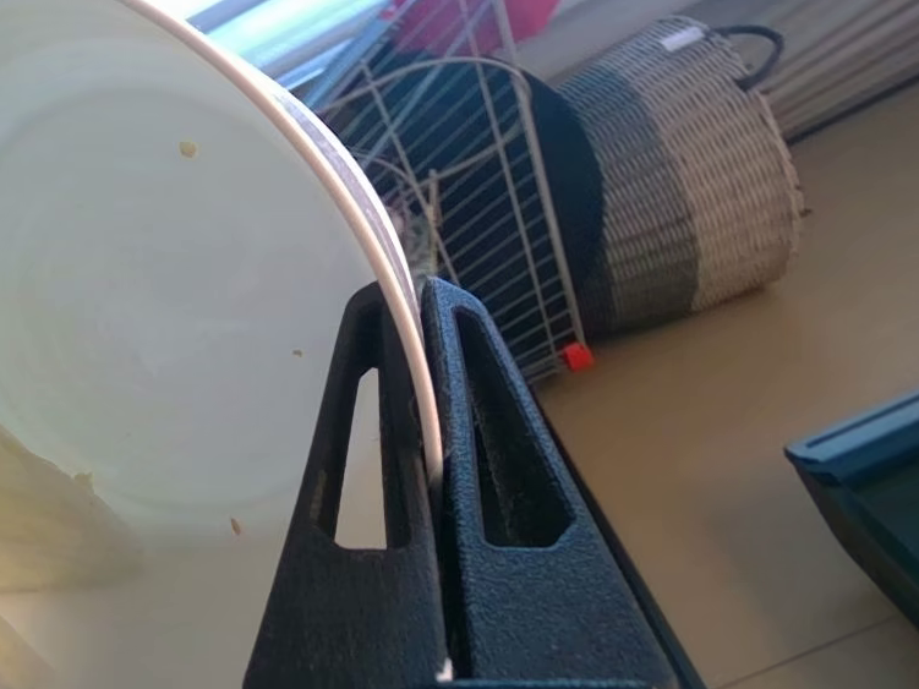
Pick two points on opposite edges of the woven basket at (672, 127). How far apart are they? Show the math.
Actual size ≈ 41.0 cm
Edges: (658, 22), (697, 311)
Apparent size = √((697 − 658)² + (311 − 22)²) = 292 px
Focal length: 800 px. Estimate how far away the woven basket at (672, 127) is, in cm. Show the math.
Depth = focal length × actual size / apparent size = 800 × 41.0 / 292 = 112.3 cm
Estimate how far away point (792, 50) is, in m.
1.310
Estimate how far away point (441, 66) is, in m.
0.942
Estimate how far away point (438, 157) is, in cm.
96.3
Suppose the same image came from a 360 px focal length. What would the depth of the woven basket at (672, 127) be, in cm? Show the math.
Depth = focal length × actual size / apparent size = 360 × 41.0 / 292 = 50.5 cm
